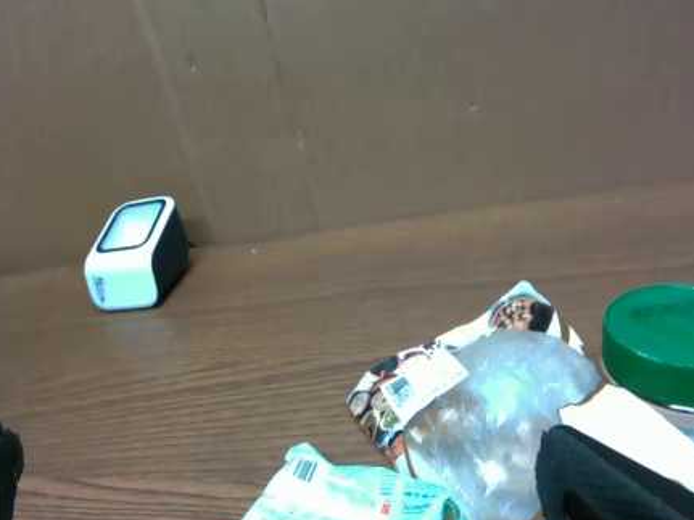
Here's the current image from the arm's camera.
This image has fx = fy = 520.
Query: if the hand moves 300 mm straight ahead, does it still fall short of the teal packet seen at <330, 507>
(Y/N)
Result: N
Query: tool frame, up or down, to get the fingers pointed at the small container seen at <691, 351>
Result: down
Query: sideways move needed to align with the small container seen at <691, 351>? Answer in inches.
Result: 6.8 in to the right
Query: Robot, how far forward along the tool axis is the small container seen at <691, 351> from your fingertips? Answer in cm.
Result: 11.5 cm
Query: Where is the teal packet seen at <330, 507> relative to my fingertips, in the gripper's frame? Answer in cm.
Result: 2.1 cm to the right, 15.8 cm down, 12.0 cm forward
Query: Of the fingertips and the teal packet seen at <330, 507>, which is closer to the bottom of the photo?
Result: the teal packet seen at <330, 507>
